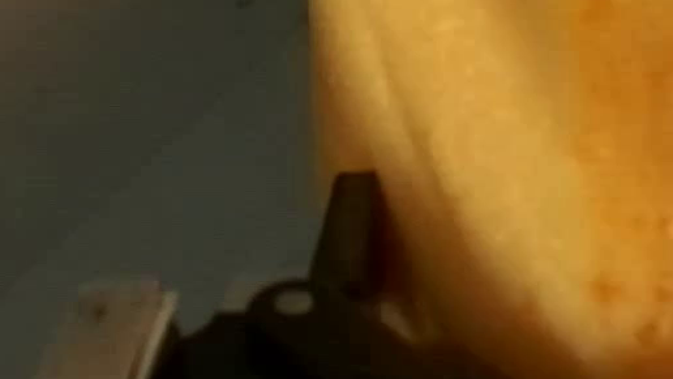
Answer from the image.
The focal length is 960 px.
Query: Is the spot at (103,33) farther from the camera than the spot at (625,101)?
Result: Yes.
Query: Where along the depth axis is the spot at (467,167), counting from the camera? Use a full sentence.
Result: Measured from the camera, the spot at (467,167) is 11.8 cm away.
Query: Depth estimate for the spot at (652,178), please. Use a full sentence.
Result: Looking through the camera, the spot at (652,178) is about 10.7 cm away.
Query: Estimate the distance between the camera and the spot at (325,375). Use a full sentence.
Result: In camera coordinates, the spot at (325,375) has a depth of 10.2 cm.
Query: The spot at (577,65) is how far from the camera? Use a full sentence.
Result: Seen from the camera, the spot at (577,65) lies at a depth of 10.9 cm.
